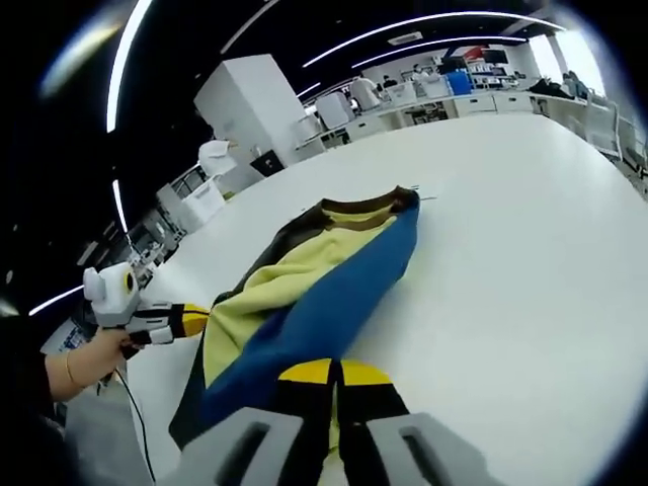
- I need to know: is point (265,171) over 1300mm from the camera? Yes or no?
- Yes
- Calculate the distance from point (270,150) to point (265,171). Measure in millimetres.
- Approx. 300mm
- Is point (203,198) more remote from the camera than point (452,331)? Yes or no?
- Yes
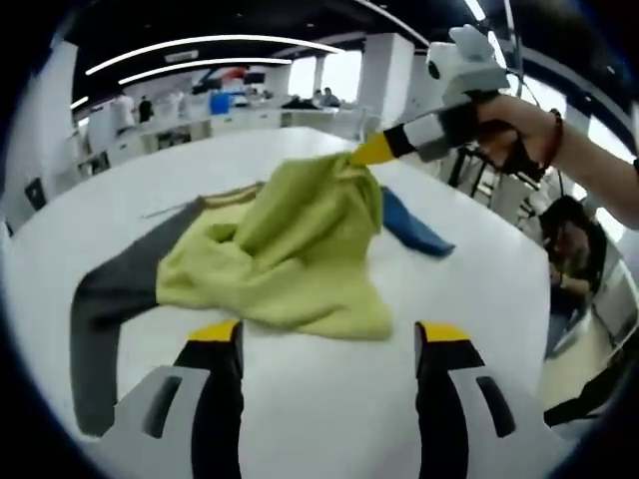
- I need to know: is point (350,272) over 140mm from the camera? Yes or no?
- Yes
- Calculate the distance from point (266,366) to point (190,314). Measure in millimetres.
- Approx. 90mm
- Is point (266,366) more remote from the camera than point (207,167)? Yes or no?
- No
